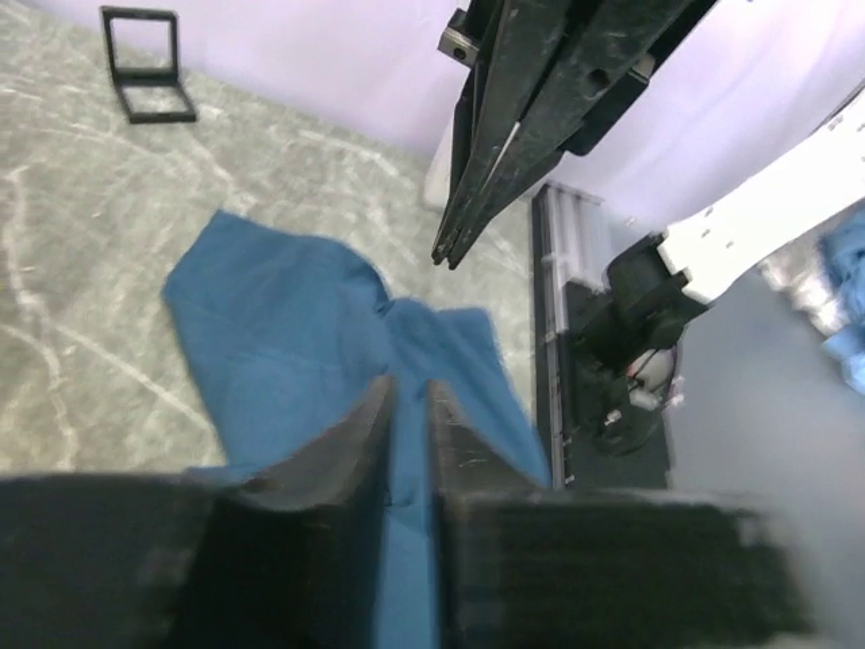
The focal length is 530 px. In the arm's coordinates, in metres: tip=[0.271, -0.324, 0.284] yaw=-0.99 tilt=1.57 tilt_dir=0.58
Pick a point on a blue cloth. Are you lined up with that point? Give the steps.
Blue cloth: at (289, 323)
Spot straight below the gripper: (294, 596)
Gap right in the picture: about -0.043 m
Gap up in the picture: about 0.214 m
Picture right, in the arm's axes = (cos(yaw), sin(yaw)) = (cos(-0.99), sin(-0.99)) = (0.549, -0.836)
Picture up, in the arm's axes = (-sin(yaw), cos(yaw)) = (0.836, 0.549)
Move = gap right * picture right + gap up * picture up = -0.043 * (0.549, -0.836) + 0.214 * (0.836, 0.549) = (0.155, 0.153) m
New position = tip + move = (0.271, -0.324) + (0.155, 0.153) = (0.426, -0.171) m
Length of the move = sqrt(0.155^2 + 0.153^2) = 0.218 m
Lined up (within 0.02 m)? 0.218 >= 0.02, so no
